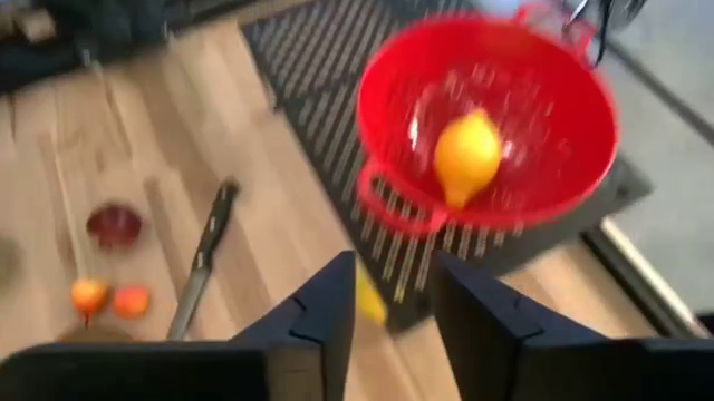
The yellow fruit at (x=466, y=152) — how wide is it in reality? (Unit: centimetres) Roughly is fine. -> It's about 4 cm across.
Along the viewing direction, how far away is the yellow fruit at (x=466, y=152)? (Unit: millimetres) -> 223 mm.
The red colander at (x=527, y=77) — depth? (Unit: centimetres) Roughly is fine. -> Roughly 26 cm.
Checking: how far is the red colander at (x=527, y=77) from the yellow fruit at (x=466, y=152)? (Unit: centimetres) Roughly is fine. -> Estimated: 8 cm.
